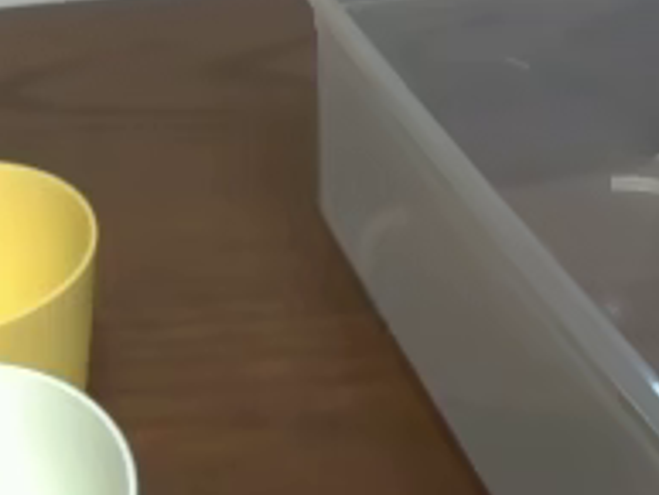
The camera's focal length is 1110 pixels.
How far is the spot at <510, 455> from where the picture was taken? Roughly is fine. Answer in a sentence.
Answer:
That's 297mm.
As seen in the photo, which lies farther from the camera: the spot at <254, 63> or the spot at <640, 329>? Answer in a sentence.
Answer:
I think the spot at <254, 63>.
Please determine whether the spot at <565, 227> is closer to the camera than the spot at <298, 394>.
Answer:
Nope
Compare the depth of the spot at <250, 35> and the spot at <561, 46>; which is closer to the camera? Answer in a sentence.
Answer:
Pretty sure it's the spot at <561, 46>.
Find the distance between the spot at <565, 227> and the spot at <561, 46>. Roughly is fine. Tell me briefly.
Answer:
Roughly 70mm in a straight line.
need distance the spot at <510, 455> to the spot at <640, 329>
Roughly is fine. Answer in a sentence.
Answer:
It comes to 117mm.
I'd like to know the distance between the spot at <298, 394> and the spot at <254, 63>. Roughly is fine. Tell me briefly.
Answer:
Just about 232mm.
